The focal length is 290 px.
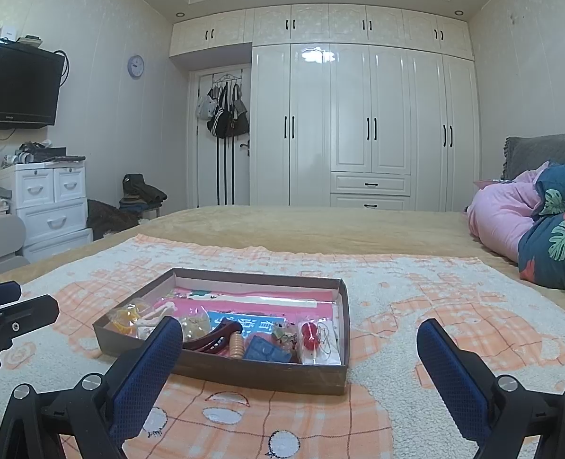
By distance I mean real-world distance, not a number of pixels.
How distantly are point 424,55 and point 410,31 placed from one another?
12.50 inches

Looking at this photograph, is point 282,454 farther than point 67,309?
No

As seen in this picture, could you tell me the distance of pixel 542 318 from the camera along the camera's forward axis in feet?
1.014

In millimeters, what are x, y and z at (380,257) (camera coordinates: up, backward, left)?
(-69, -704, -246)

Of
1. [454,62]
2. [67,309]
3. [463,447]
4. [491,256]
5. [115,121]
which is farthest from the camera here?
[454,62]

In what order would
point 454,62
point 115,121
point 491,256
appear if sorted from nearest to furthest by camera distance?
point 491,256, point 115,121, point 454,62

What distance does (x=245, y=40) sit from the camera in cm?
260.5

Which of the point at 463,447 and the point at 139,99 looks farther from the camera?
the point at 139,99

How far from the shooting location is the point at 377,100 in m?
2.536

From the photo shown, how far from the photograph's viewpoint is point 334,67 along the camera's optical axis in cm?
254.3

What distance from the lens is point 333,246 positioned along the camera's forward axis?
32.54 inches

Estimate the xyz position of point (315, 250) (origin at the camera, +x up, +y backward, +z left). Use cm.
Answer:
(-5.7, -78.2, -8.9)

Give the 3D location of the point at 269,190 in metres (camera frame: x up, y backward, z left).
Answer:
(0.382, -2.868, 0.135)

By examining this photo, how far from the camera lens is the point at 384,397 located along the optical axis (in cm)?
23.2

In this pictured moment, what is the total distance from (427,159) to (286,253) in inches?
95.39

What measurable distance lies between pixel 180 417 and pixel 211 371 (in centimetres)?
6.4

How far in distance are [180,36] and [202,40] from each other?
1.091 feet

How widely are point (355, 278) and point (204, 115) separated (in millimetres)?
3357

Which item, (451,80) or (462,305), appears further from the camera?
(451,80)

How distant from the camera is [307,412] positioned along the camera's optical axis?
223 mm

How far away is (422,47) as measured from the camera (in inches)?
91.64

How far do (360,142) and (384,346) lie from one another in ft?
8.533

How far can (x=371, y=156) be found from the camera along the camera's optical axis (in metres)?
2.648
